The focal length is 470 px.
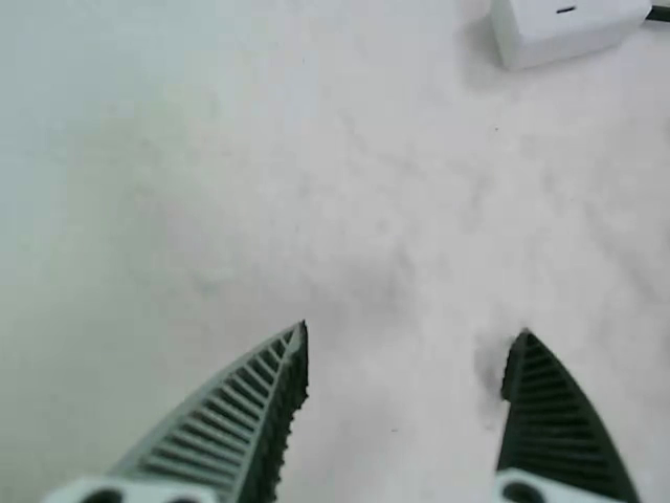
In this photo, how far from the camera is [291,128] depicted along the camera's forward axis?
0.647ft

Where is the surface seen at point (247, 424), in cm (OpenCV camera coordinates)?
(-1.7, 3.4, 9.2)

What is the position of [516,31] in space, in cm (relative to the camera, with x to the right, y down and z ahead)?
(6.6, -7.9, 17.1)

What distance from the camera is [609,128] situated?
178mm

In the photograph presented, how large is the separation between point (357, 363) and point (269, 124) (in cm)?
10.4

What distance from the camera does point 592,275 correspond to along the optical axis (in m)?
0.170

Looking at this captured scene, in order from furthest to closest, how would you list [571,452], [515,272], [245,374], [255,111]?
1. [255,111]
2. [515,272]
3. [245,374]
4. [571,452]

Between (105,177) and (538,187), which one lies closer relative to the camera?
(538,187)

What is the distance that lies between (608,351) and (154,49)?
22.2 cm

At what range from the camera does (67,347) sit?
194mm

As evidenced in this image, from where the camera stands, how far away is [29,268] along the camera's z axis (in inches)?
7.97

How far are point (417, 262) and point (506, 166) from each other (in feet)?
0.165

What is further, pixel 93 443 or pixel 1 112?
pixel 1 112

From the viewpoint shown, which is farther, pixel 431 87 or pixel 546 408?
pixel 431 87

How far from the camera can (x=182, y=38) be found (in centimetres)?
21.3

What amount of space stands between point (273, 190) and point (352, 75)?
0.190 feet

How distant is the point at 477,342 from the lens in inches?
6.76

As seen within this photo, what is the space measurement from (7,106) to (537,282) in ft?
0.798

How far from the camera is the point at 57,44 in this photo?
0.222 meters

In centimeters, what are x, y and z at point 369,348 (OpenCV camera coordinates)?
(1.3, 3.6, 17.7)

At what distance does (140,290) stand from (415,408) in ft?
0.386

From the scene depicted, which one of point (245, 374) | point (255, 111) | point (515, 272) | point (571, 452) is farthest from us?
point (255, 111)

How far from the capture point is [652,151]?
0.572ft
